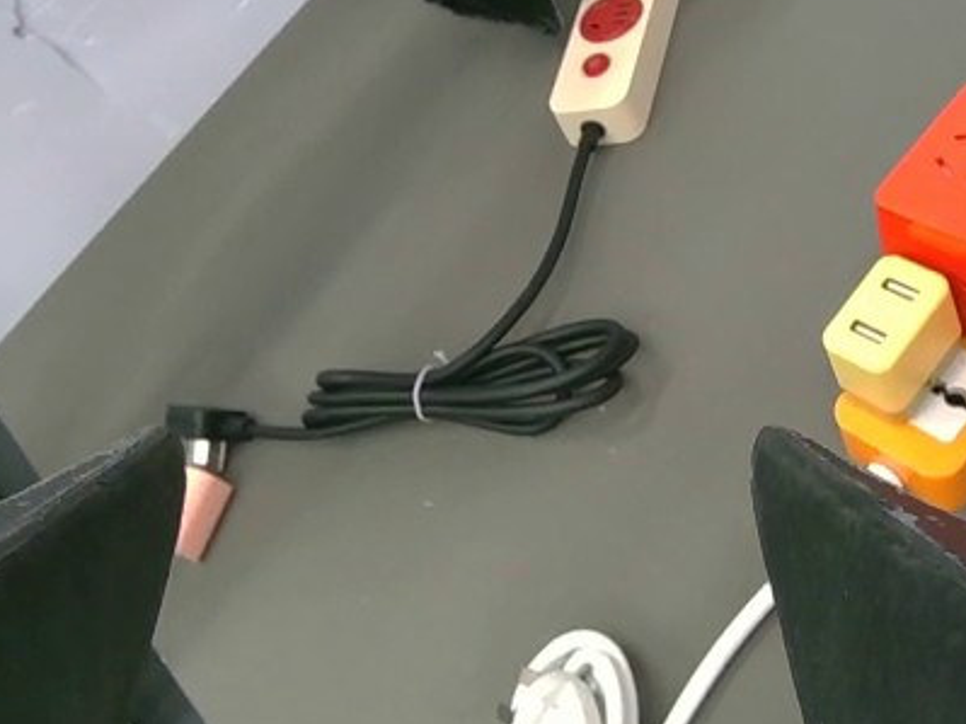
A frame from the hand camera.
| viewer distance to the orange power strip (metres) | 0.321 |
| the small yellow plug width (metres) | 0.040 |
